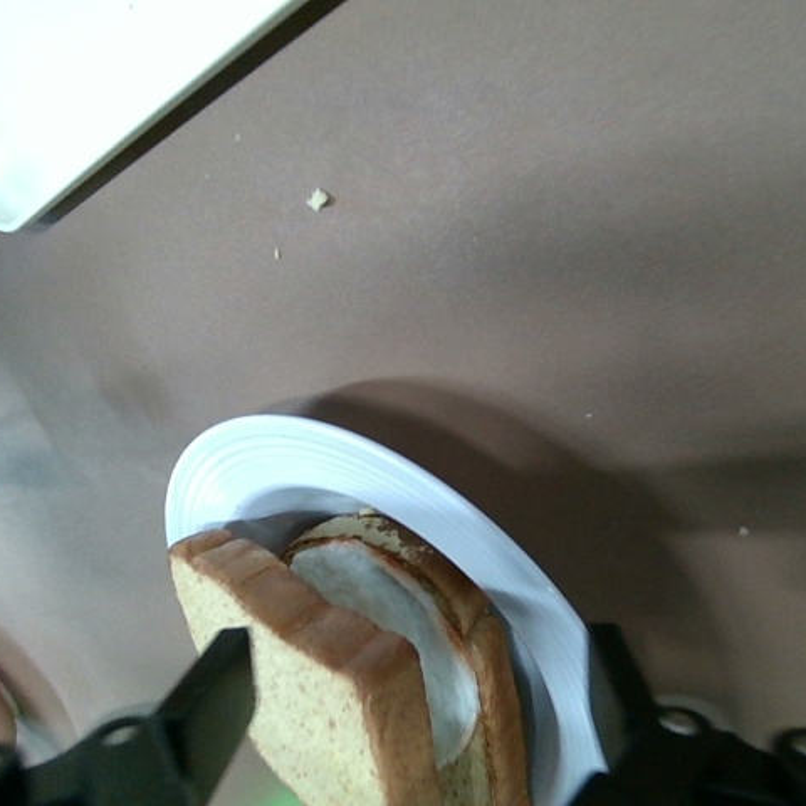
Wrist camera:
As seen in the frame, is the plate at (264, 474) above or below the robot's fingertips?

Above

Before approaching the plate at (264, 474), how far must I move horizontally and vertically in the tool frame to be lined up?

Left: 0.060 m; up: 0.027 m

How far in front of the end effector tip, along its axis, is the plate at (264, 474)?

~0.073 m

